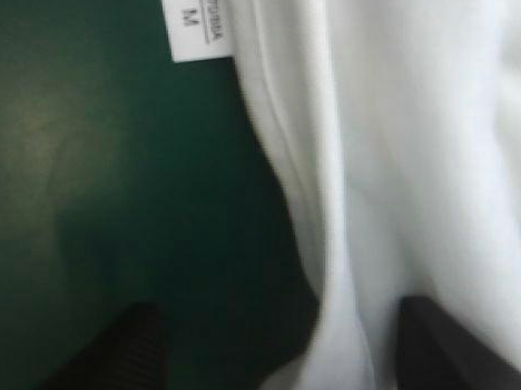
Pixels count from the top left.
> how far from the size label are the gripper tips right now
0.07 meters
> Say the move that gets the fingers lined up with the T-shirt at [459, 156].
Right: 0.03 meters / up: 0.04 meters
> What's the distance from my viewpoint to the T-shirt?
0.11 meters
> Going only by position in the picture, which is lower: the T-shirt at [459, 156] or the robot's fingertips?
The robot's fingertips
